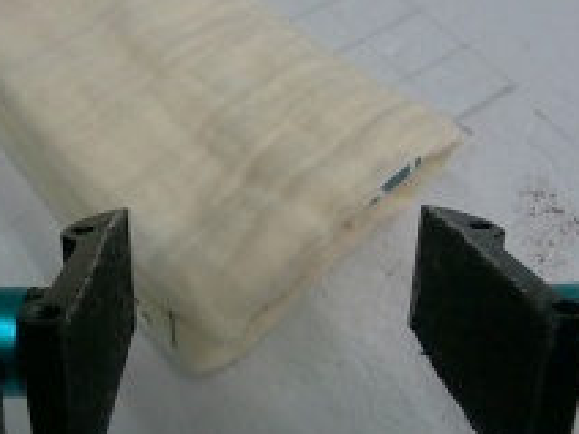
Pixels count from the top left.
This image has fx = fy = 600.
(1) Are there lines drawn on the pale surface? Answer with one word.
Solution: Yes
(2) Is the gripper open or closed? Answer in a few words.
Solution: It is open.
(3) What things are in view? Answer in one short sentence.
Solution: A folded cream cloth lies on a pale surface with drawn grid lines and dark specks, between two black gripper fingers.
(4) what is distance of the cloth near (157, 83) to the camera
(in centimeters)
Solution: 14.6 centimeters
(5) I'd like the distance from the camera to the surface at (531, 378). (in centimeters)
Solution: 7.4 centimeters
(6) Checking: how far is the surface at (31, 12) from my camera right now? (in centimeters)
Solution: 15.7 centimeters
